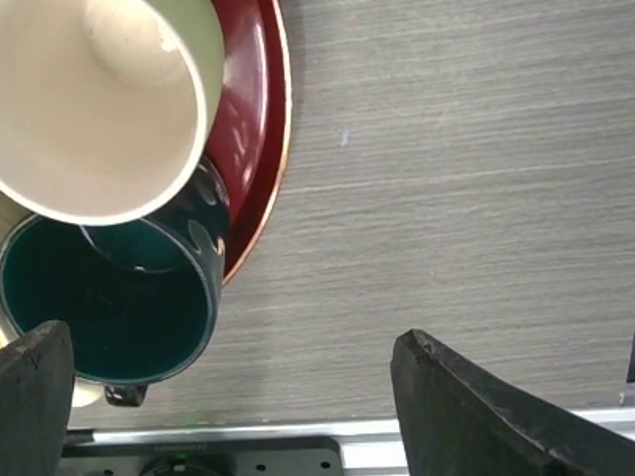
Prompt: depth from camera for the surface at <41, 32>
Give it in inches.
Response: Close to 9.5 in.

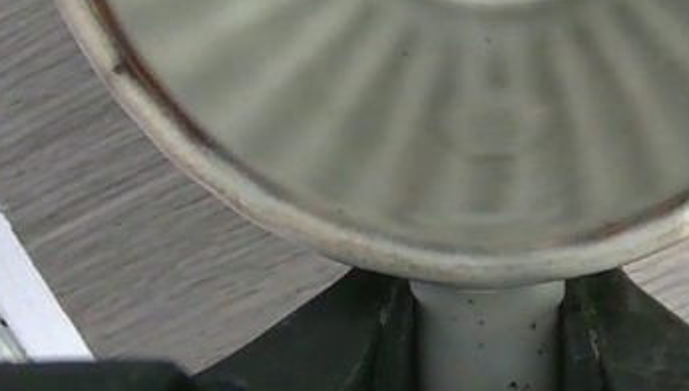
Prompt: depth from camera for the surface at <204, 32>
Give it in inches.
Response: Close to 4.2 in.

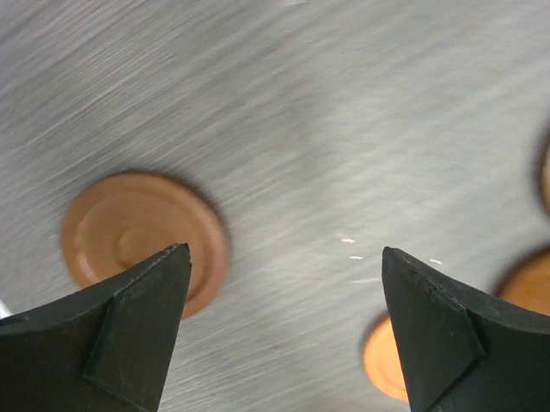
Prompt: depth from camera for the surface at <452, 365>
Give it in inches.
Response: Close to 3.3 in.

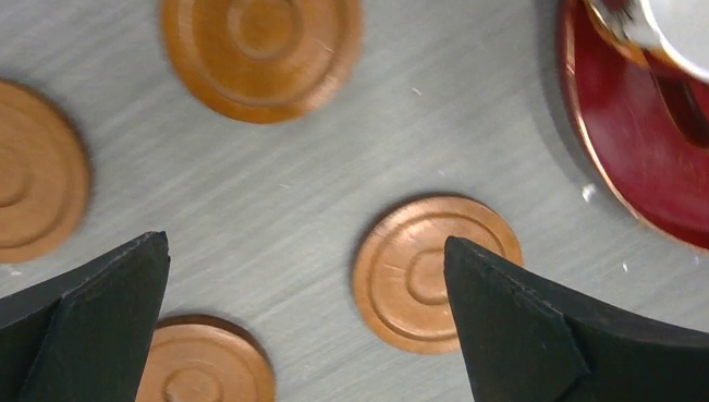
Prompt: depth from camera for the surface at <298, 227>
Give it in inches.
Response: Close to 11.6 in.

